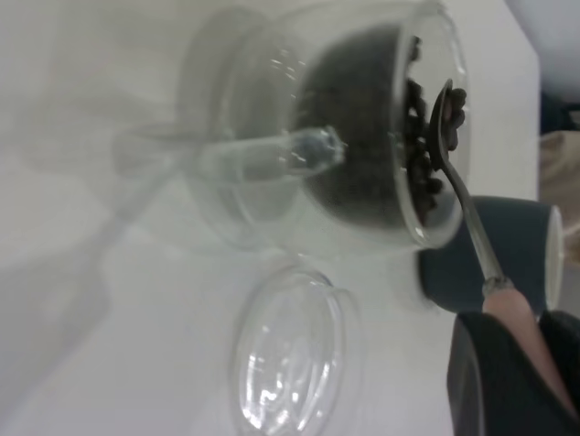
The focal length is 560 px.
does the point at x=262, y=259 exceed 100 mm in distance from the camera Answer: Yes
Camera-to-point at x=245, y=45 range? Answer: 236 mm
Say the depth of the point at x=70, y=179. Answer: 167 mm
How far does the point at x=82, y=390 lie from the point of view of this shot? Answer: 170 mm
